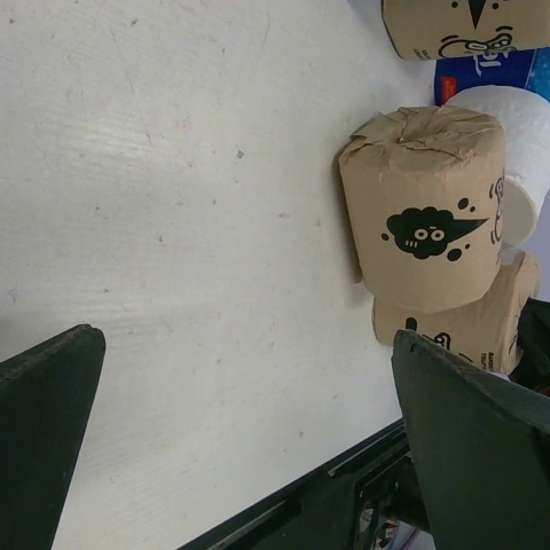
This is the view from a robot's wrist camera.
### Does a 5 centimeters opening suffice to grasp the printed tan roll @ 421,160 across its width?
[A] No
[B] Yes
A

